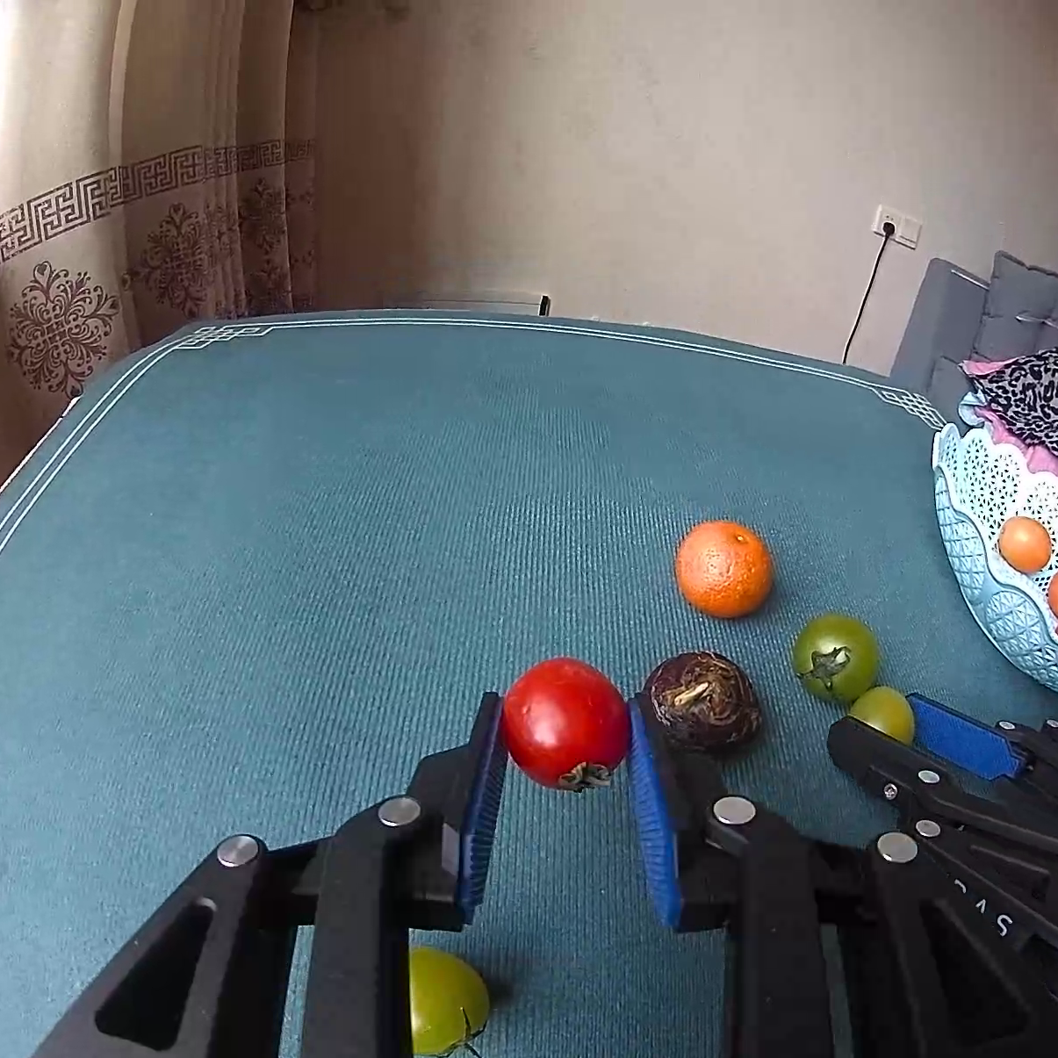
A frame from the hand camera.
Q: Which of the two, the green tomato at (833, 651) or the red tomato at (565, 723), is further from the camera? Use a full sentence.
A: When the green tomato at (833, 651) and the red tomato at (565, 723) are compared by camera distance, the farther is the green tomato.
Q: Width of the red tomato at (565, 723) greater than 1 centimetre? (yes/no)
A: Yes.
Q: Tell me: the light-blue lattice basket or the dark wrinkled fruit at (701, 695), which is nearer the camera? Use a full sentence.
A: Between the light-blue lattice basket and the dark wrinkled fruit at (701, 695), the one closer to the camera is the dark wrinkled fruit.
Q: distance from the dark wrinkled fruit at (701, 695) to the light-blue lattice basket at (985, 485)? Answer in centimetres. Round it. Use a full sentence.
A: Taking depth into account, the dark wrinkled fruit at (701, 695) and the light-blue lattice basket at (985, 485) are 30 centimetres apart.
